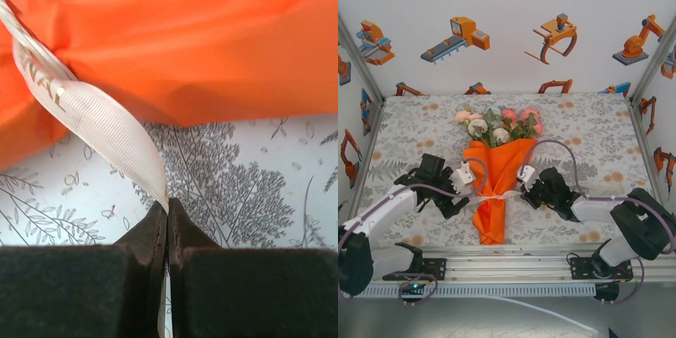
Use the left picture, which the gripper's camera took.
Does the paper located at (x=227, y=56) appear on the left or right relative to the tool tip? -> right
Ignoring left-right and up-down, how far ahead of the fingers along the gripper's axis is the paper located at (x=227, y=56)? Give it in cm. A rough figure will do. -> approximately 3 centimetres
